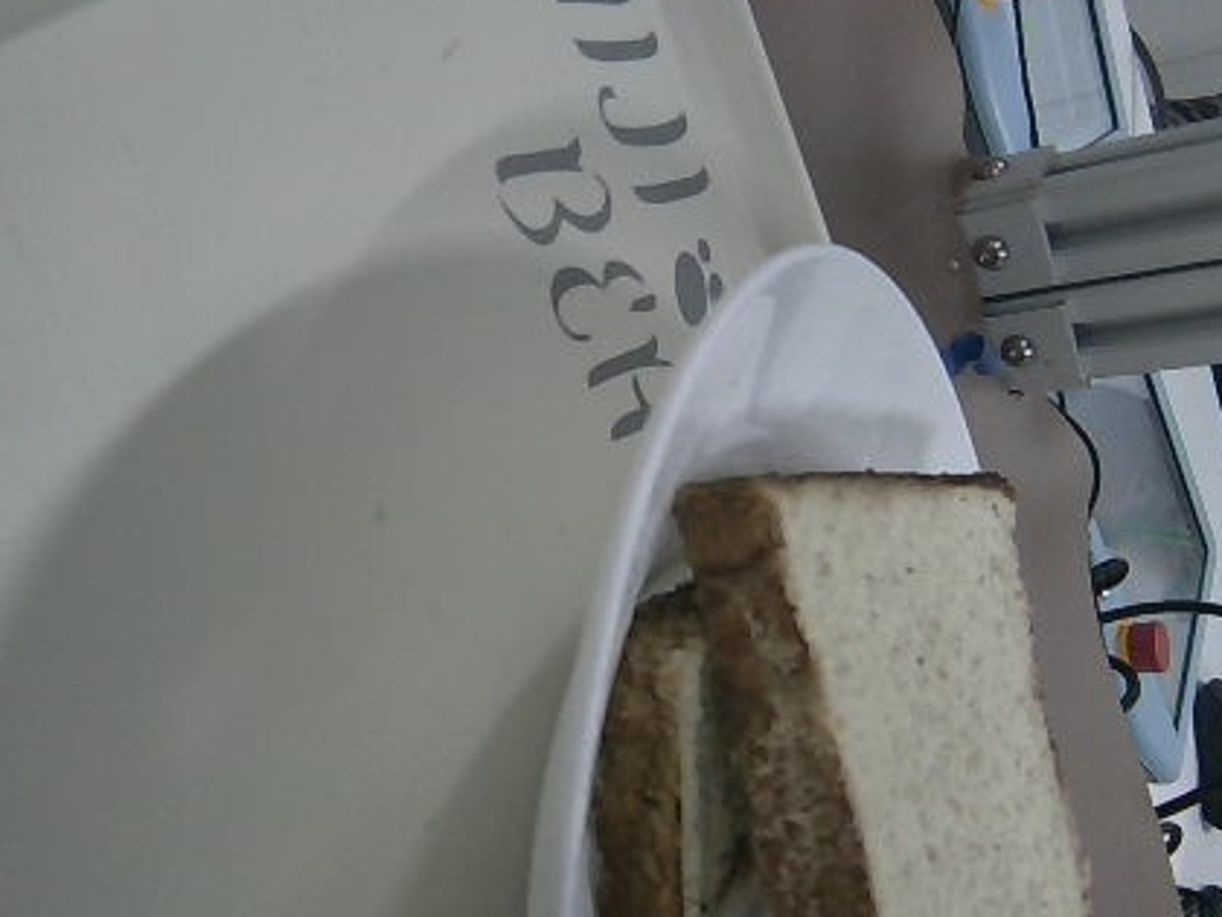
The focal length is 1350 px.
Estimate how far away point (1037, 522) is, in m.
0.417
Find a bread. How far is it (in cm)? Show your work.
Position in the image: (667, 831)
Opposite edges: (597, 880), (725, 880)
Apparent size = 725 − 597 = 128 px
Actual size ≈ 1.6 cm
Distance = focal length × actual size / apparent size = 1350 × 1.6 / 128 = 16.9 cm
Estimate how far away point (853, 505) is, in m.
0.192
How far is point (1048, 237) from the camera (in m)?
0.382
